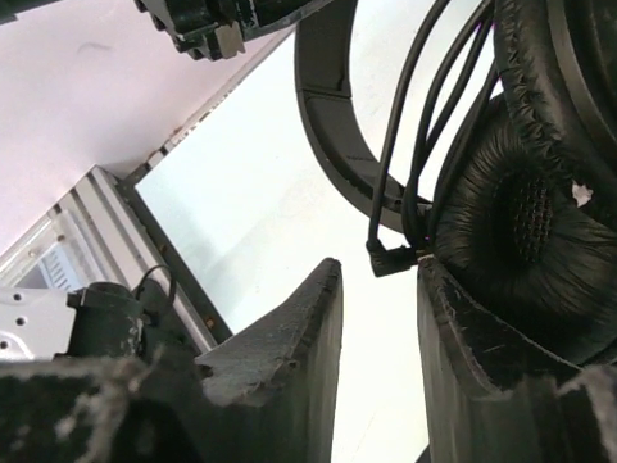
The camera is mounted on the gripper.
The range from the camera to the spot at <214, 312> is 588 millimetres.
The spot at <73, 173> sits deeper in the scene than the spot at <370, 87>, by 151 millimetres.
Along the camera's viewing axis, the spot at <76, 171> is 755 millimetres out.
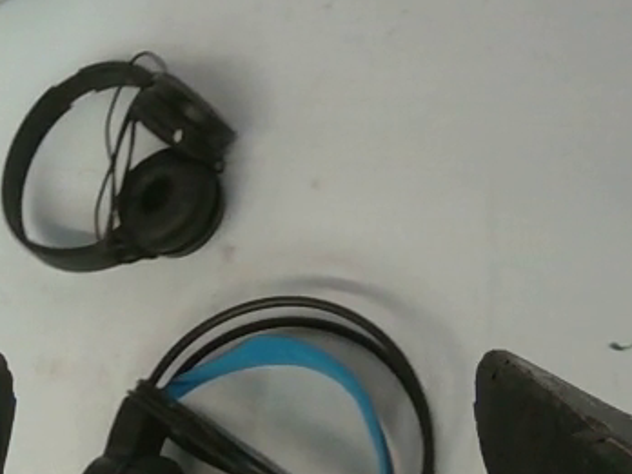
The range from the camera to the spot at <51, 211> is 555 millimetres.
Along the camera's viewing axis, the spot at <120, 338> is 507 millimetres out.
